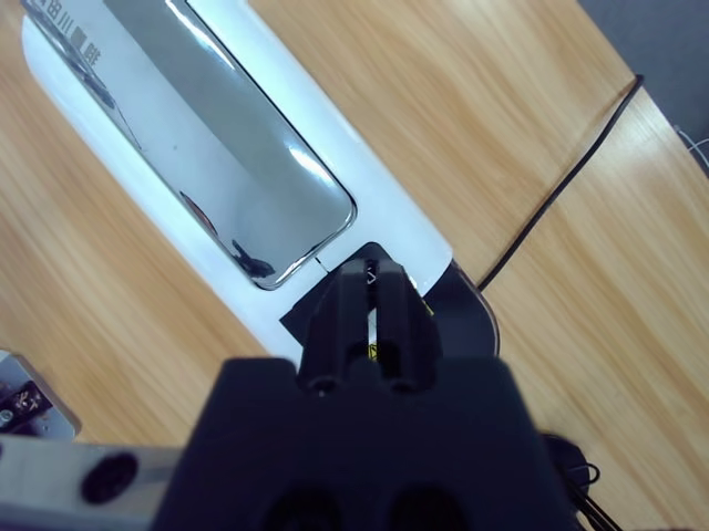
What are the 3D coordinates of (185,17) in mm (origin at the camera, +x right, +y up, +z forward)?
(-66, 99, 120)

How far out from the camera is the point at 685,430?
362 mm

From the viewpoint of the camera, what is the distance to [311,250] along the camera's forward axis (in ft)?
0.407

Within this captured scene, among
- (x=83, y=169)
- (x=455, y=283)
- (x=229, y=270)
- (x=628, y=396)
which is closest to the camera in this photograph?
(x=229, y=270)

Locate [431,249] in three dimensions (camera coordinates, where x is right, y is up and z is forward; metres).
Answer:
(0.028, 0.013, 0.136)

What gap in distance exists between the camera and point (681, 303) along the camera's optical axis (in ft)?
1.159

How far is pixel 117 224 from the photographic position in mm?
335

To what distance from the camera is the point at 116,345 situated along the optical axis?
0.341 m

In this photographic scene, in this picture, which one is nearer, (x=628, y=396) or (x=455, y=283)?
(x=455, y=283)

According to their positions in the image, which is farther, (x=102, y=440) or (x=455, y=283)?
(x=102, y=440)

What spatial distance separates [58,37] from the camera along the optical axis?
0.387ft

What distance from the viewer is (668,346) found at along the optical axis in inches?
14.01

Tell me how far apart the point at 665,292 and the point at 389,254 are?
0.390 meters

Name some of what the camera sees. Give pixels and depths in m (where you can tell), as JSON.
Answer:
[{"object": "chrome lid", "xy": [211, 144], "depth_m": 0.122}, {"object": "black cable", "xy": [552, 199]}]

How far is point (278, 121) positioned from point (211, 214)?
43 mm

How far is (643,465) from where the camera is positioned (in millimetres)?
363

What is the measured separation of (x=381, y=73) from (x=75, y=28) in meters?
0.279

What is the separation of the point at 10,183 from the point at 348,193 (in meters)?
0.423
